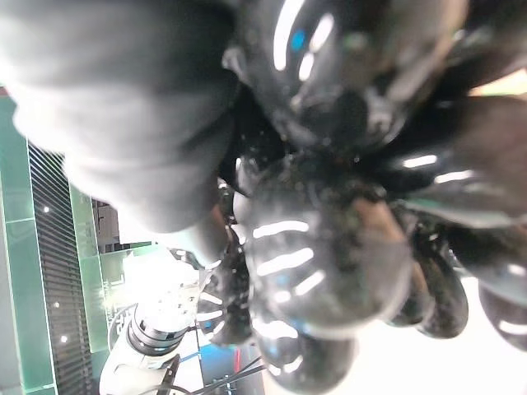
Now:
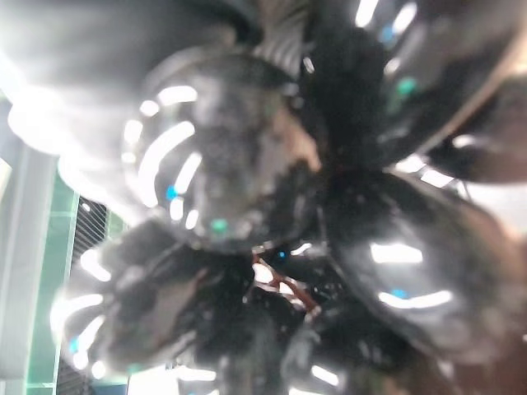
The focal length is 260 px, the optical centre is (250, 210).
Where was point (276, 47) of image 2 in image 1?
out of view
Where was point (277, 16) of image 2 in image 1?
out of view
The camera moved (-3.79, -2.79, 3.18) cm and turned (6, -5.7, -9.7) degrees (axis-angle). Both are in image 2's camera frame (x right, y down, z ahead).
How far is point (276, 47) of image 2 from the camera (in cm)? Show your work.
In image 1: out of view, so can't triangulate
Estimated depth ≈ 6.8 cm
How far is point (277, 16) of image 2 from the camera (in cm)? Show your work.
In image 1: out of view, so can't triangulate
Estimated depth ≈ 6.2 cm
